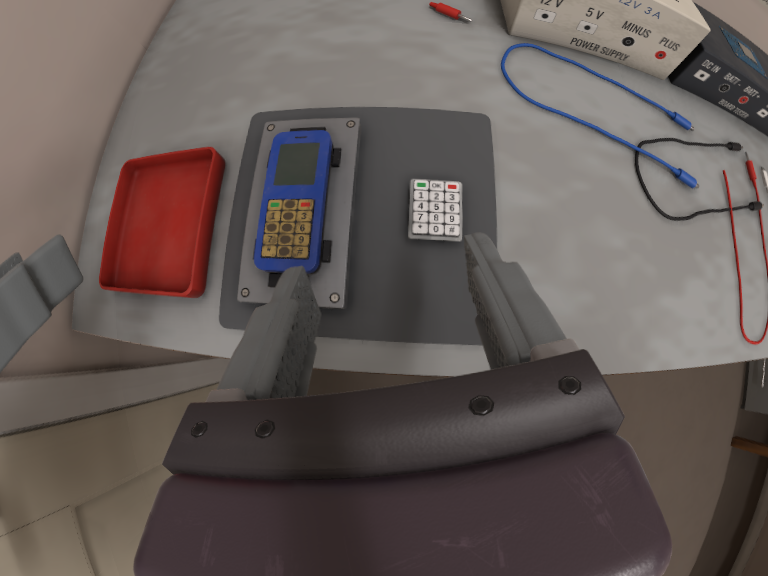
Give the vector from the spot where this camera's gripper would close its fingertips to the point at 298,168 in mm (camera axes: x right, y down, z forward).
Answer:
(-65, -83, 84)

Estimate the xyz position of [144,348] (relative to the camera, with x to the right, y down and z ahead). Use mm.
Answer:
(-352, 89, 412)

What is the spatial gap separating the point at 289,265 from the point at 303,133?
10.5 centimetres

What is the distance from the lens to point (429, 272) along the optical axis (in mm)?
254

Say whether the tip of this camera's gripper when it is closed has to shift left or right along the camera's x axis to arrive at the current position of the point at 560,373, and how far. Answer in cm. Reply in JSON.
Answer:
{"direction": "right", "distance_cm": 3.3}

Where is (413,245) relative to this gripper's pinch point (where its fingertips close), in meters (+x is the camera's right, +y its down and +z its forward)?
(0.021, -0.027, 0.104)

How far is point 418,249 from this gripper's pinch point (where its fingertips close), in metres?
0.109

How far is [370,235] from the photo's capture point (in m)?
0.259

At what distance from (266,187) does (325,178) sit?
0.045m

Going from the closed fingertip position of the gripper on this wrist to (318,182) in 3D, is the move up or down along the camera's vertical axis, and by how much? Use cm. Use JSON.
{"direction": "up", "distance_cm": 7.1}

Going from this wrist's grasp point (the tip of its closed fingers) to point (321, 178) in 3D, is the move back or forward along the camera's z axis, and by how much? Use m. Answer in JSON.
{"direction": "forward", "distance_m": 0.082}

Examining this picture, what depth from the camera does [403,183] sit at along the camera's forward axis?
0.864 ft

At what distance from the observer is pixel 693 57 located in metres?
0.215

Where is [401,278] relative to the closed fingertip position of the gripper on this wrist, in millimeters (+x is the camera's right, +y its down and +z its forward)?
(11, -2, 101)

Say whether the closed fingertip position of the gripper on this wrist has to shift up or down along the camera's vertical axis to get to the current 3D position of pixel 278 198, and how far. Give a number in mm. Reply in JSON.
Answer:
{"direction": "up", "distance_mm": 60}

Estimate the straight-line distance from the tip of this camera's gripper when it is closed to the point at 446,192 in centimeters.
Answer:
12.3

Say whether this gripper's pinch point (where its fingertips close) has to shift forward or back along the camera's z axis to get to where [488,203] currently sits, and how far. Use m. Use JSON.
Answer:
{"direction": "forward", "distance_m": 0.105}

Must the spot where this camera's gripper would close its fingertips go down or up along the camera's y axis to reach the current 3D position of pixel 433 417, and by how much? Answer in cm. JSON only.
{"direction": "down", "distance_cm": 2.9}

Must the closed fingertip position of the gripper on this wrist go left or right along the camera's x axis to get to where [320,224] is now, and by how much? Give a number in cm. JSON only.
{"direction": "left", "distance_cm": 4.6}

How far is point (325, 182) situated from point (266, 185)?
4.5cm
